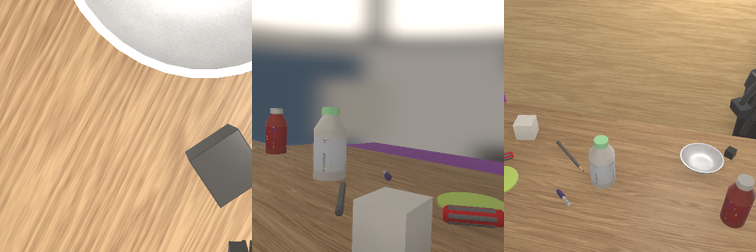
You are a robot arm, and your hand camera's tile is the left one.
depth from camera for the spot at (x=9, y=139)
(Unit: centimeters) around 16.0 centimeters
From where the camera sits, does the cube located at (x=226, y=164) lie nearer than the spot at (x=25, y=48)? yep
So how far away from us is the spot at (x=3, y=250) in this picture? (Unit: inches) around 6.5 inches
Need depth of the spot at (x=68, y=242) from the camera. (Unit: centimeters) around 16.2 centimeters
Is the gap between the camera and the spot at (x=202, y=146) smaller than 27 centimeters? yep
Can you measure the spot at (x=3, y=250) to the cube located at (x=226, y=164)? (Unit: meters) around 0.102 meters
